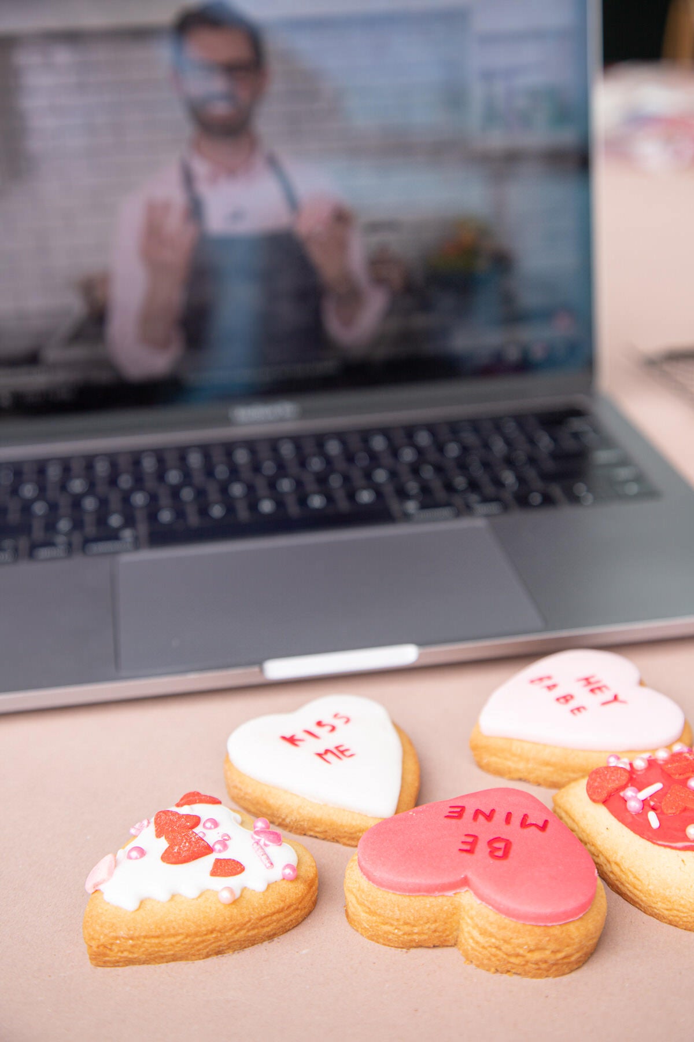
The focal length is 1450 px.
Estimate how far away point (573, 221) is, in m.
0.587
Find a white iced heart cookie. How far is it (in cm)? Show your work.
Location: (322, 768)
Endpoints: (225, 766), (419, 770)
Size in the image = √((419 - 225)² + (770 - 766)²) = 194 px
Real size ≈ 5.4 cm
Depth = focal length · real size / size in the image = 1450 · 5.4 / 194 = 40.4 cm
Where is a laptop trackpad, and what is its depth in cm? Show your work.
Location: (316, 595)
Endpoints: (118, 614), (518, 579)
Size in the image = √((518 - 118)² + (614 - 579)²) = 402 px
Real size ≈ 13.0 cm
Depth = focal length · real size / size in the image = 1450 · 13.0 / 402 = 46.9 cm
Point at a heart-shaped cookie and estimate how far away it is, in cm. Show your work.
Location: (479, 883)
Endpoints: (350, 864), (604, 903)
Size in the image = √((604 - 350)² + (903 - 864)²) = 257 px
Real size ≈ 6.5 cm
Depth = focal length · real size / size in the image = 1450 · 6.5 / 257 = 36.7 cm
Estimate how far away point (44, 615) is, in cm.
46.5
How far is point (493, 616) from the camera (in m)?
0.461
